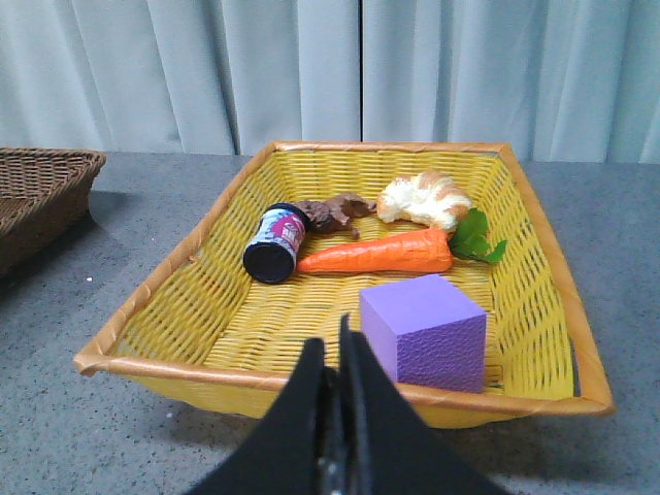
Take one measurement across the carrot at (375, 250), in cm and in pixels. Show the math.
Physical size ≈ 11.6 cm
Edge pixels: (320, 251), (448, 249)
Apparent size = √((448 - 320)² + (251 - 249)²) = 128 px
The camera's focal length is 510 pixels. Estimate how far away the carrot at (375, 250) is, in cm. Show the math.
Distance from the camera = focal length · physical size / apparent size = 510 · 11.6 / 128 = 46.2 cm
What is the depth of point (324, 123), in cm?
72.6
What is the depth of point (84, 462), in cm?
32.1
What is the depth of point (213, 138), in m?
0.771
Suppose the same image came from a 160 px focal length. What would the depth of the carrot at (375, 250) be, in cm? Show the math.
Distance from the camera = focal length · physical size / apparent size = 160 · 11.6 / 128 = 14.5 cm
